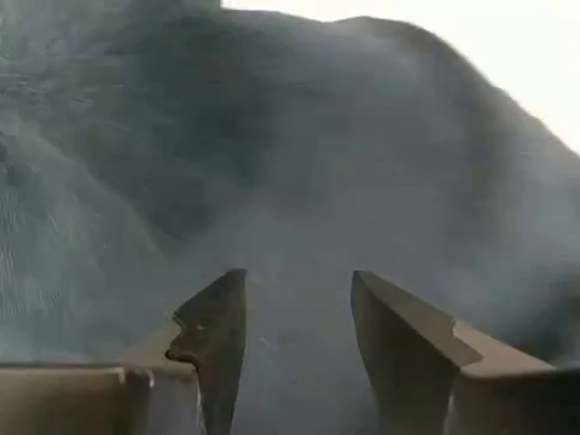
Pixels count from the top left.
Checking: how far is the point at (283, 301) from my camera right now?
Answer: That's 6in.
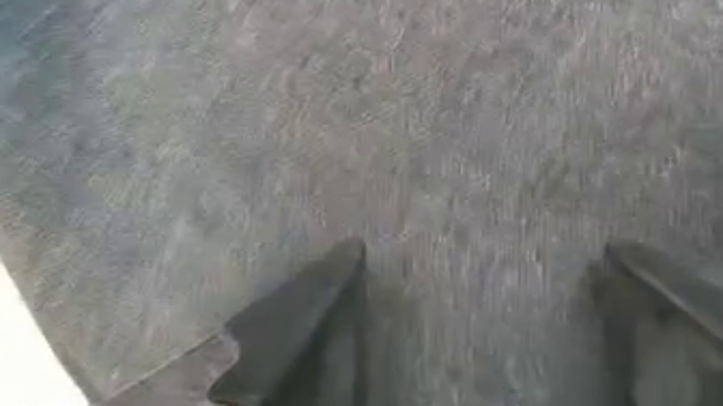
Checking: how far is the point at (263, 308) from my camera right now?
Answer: That's 3in.
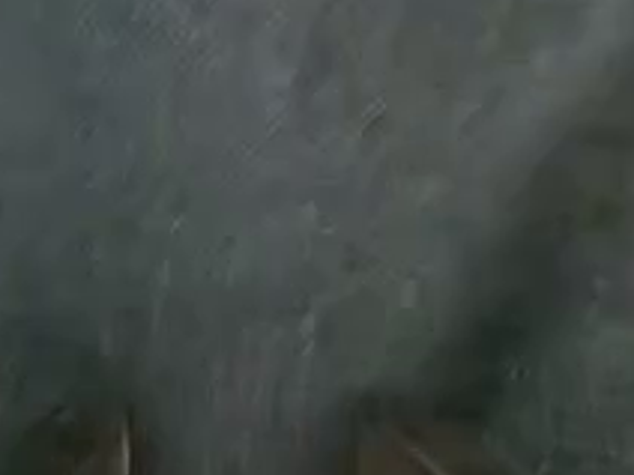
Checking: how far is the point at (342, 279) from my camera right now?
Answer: That's 4in.
